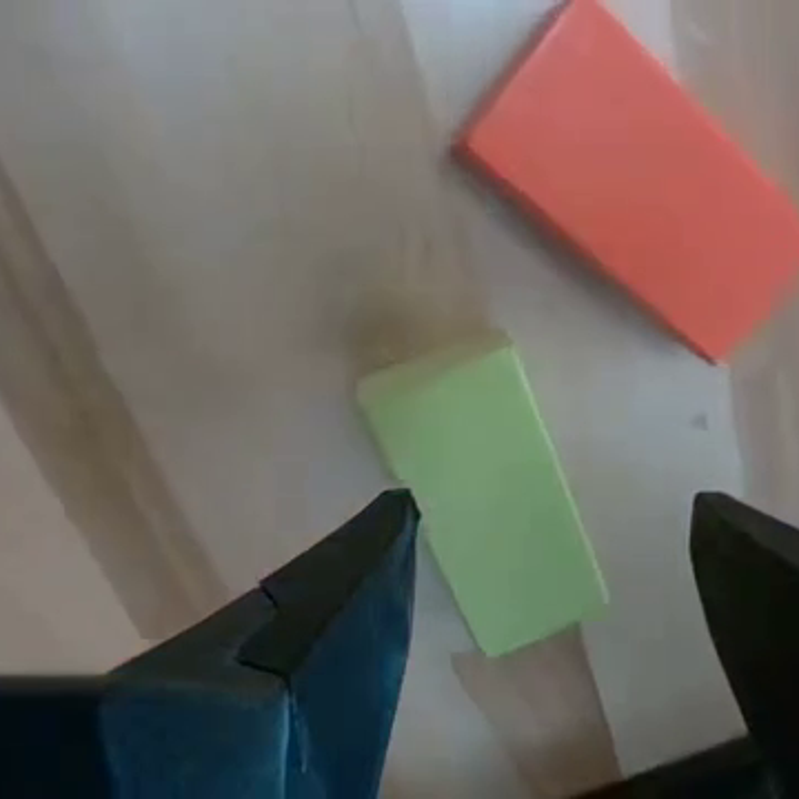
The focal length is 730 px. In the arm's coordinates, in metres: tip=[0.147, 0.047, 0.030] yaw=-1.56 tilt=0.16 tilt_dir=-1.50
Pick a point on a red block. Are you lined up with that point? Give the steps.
Red block: pixel (638, 178)
Where the gripper would land: (528, 455)
Offset right in the picture ≈ 0.018 m
Offset up in the picture ≈ 0.049 m
Picture right, in the arm's axes = (cos(yaw), sin(yaw)) = (cos(-1.56), sin(-1.56)) = (0.011, -1.000)
Picture up, in the arm's axes = (-sin(yaw), cos(yaw)) = (1.000, 0.011)
Move = offset right · picture right + offset up · picture up = 0.018 · (0.011, -1.000) + 0.049 · (1.000, 0.011) = (0.049, -0.017) m
Target = tip + move = (0.147, 0.047) + (0.049, -0.017) = (0.196, 0.030) m
Length of the move = √(0.049² + (-0.017)²) = 0.052 m
Lined up (within 0.02 m)? 0.052 ≥ 0.02, so no
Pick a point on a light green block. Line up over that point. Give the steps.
Light green block: pixel (482, 493)
Where the gripper would land: (528, 455)
Offset right in the picture ≈ -0.009 m
Offset up in the picture ≈ -0.008 m
Picture right, in the arm's axes = (cos(yaw), sin(yaw)) = (cos(-1.56), sin(-1.56)) = (0.011, -1.000)
Picture up, in the arm's axes = (-sin(yaw), cos(yaw)) = (1.000, 0.011)
Move = offset right · picture right + offset up · picture up = -0.009 · (0.011, -1.000) + (-0.008) · (1.000, 0.011) = (-0.008, 0.009) m
Target = tip + move = (0.147, 0.047) + (-0.008, 0.009) = (0.139, 0.056) m
Length of the move = √((-0.008)² + 0.009²) = 0.012 m
Lined up before moving (within 0.02 m)? 0.012 < 0.02, so yes
